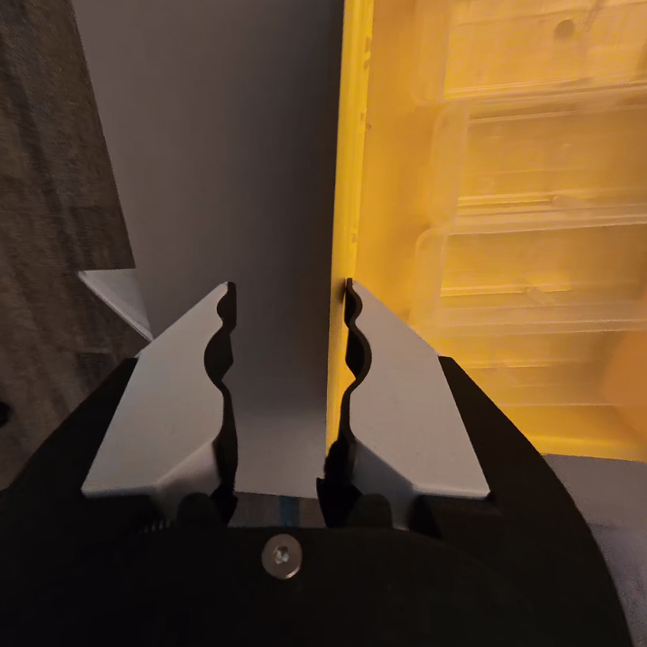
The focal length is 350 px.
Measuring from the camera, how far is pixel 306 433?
1.037 ft

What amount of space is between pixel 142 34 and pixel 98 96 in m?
0.045

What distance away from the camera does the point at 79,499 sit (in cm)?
5.8

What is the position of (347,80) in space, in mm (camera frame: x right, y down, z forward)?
(7, -79, 111)

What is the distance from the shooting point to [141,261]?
0.243 metres

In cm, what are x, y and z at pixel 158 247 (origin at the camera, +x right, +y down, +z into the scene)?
(-12.1, -5.6, 23.8)

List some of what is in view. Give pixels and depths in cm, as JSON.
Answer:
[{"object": "yellow cabinet", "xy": [353, 127], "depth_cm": 12.1}]

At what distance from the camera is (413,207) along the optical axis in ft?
0.719

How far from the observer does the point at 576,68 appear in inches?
7.43

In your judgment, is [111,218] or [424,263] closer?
[424,263]

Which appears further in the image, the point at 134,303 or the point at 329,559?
the point at 134,303

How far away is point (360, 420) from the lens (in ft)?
0.252

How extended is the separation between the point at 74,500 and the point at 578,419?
0.967 feet

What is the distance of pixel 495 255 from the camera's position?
23.5 centimetres

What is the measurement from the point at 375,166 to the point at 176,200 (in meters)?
0.131

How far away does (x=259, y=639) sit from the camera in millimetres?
43

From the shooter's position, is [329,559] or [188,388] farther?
[188,388]

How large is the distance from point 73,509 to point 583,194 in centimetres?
27.5
